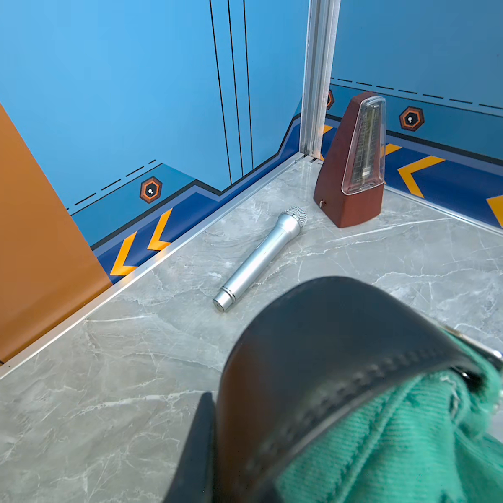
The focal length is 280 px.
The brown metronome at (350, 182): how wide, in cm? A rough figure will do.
10 centimeters
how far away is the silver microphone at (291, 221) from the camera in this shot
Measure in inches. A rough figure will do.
20 inches
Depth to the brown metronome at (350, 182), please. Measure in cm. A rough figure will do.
50 centimeters
